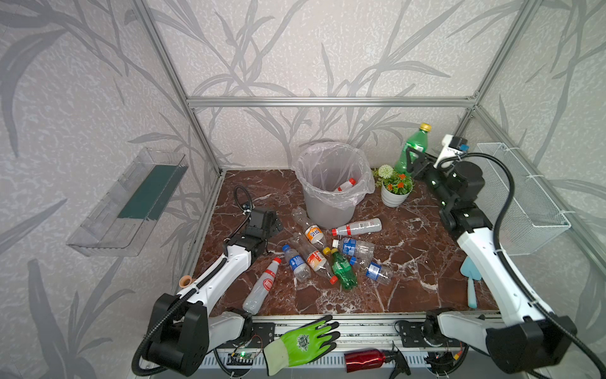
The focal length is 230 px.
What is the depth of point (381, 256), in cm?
92.7
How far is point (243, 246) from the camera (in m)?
0.59
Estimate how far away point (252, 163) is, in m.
1.25
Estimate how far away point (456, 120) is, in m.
1.05
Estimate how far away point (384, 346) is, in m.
0.74
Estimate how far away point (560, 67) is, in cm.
65.7
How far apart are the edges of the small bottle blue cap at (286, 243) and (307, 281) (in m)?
0.17
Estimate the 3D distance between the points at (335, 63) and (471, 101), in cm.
58.1
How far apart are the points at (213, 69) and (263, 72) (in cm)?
18.5
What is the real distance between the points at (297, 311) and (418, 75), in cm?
98.8
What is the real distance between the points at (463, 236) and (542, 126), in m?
0.51
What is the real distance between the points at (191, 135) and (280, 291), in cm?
77.0
